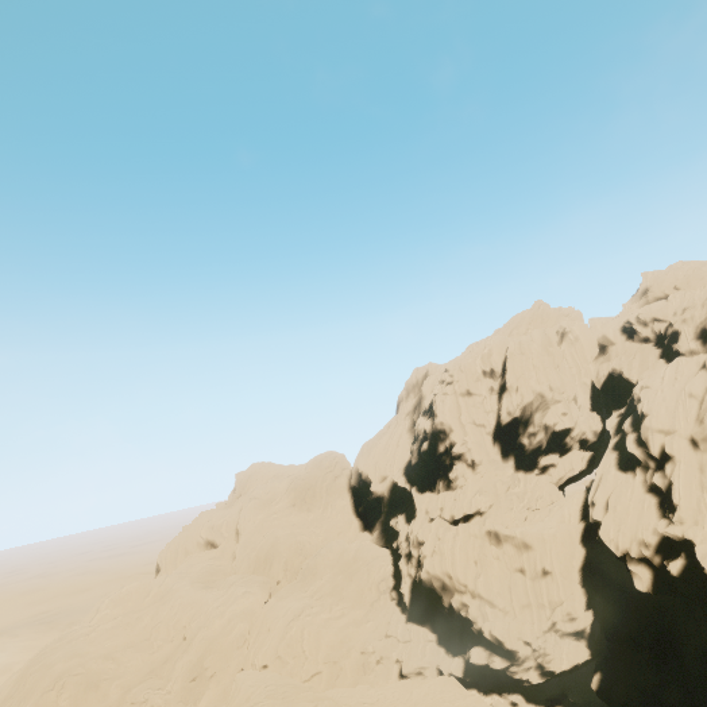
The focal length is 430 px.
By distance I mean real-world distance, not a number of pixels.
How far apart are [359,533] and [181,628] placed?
30232mm

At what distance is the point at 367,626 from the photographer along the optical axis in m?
58.4

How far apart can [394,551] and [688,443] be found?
144 ft

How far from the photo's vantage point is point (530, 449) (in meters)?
59.1

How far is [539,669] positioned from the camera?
4661 cm

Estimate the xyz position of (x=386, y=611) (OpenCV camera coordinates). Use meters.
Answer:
(4.57, 34.46, 59.60)

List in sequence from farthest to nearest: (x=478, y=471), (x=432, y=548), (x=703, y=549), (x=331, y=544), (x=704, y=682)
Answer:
(x=331, y=544) → (x=478, y=471) → (x=432, y=548) → (x=704, y=682) → (x=703, y=549)

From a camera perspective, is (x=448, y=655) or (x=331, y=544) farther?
(x=331, y=544)

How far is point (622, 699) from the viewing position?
3958cm

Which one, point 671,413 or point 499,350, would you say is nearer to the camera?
point 671,413

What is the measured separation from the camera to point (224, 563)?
75.4 metres

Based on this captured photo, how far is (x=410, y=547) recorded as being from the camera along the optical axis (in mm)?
57490

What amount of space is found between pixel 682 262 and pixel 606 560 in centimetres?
5444

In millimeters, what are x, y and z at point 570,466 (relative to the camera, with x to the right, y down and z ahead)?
(29490, 15273, 58483)

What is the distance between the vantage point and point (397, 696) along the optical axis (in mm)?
39972

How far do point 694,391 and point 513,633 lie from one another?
103 feet

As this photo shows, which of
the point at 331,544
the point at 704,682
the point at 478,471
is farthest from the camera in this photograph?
the point at 331,544

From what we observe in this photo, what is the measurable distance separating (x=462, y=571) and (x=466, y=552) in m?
2.02

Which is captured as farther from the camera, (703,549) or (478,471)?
(478,471)

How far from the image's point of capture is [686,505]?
3687cm

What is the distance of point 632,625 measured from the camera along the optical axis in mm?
40378

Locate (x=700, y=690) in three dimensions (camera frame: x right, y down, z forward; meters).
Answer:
(28.02, 27.05, 35.30)

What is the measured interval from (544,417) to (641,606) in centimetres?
2261
